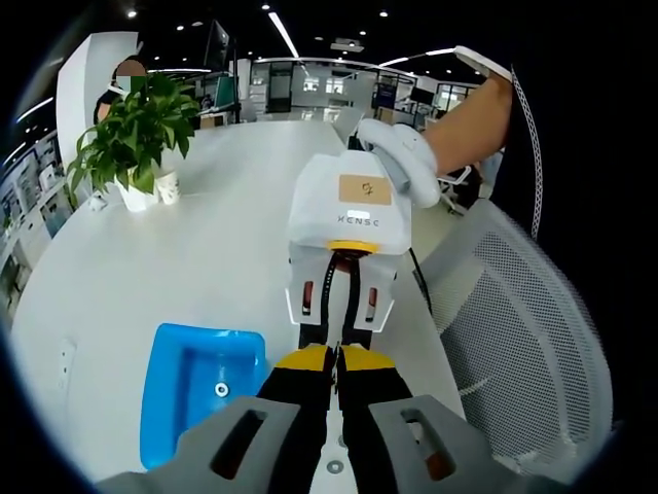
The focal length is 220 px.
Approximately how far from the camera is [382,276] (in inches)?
6.35

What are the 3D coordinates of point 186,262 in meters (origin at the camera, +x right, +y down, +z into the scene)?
(-0.239, 0.024, 0.297)

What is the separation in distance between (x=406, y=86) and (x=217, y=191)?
6.249m

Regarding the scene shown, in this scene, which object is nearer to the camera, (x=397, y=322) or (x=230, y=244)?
(x=397, y=322)

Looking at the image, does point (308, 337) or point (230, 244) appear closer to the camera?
point (308, 337)

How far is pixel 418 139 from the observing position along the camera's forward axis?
0.102 meters

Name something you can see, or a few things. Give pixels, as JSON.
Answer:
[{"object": "mesh office chair", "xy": [514, 329]}]

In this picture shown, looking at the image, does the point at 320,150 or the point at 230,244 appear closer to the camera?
the point at 230,244

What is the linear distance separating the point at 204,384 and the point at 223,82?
1666 millimetres

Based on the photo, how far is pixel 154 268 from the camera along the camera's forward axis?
0.909ft

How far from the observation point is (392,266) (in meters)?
0.161

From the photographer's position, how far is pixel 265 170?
0.593m

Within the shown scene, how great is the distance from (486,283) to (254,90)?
6.449m

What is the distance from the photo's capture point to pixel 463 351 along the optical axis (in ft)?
0.770

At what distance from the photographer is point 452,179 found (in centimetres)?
178.4

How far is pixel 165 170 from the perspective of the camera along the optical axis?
384mm

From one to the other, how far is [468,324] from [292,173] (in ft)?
1.818

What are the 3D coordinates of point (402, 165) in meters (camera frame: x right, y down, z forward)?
(0.037, -0.044, 0.105)
